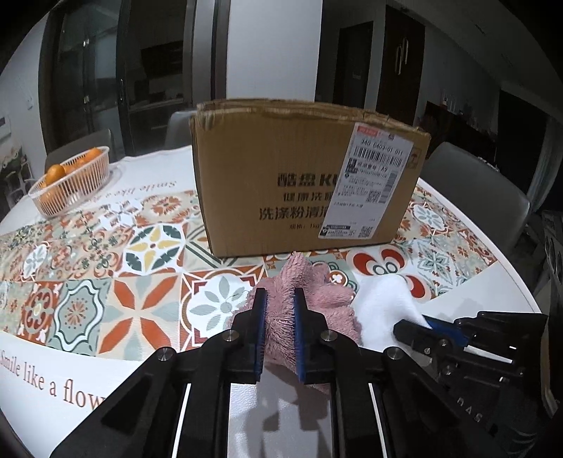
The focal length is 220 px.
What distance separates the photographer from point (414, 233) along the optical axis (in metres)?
0.29

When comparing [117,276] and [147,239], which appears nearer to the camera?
[117,276]

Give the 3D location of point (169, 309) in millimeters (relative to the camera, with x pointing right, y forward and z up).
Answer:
(-101, 175, -65)

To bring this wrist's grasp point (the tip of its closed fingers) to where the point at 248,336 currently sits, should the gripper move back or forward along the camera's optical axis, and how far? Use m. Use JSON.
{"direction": "back", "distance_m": 0.051}

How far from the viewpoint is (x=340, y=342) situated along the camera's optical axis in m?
0.07

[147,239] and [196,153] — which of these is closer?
[196,153]

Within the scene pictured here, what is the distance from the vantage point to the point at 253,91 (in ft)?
3.67

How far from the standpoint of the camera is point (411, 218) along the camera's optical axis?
1.050ft

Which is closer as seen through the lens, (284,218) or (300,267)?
(300,267)

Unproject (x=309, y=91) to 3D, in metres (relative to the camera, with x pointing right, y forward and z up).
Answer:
(0.203, 1.179, 0.983)

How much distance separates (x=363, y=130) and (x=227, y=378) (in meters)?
0.19

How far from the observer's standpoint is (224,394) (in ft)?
0.17

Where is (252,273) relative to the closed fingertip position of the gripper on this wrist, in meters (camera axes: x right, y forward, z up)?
(-0.026, 0.086, 0.000)

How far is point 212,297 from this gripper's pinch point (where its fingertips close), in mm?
89

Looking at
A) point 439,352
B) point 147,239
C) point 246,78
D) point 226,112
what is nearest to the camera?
point 439,352

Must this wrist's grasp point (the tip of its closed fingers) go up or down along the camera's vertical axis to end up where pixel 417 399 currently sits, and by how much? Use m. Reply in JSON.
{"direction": "down", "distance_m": 0.017}

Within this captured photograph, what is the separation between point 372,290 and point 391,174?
116 millimetres

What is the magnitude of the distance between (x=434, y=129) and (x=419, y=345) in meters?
2.97

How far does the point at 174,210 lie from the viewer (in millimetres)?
300

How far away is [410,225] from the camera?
0.30 meters

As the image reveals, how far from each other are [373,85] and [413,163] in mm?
2670

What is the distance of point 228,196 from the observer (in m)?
0.18

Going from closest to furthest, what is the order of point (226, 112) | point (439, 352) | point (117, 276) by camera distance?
point (439, 352) → point (226, 112) → point (117, 276)

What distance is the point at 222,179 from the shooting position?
0.17 m

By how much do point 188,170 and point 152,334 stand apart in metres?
0.35

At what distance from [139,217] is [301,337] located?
0.31 metres

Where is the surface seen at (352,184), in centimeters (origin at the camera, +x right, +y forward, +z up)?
(7.0, 19.1, 5.2)
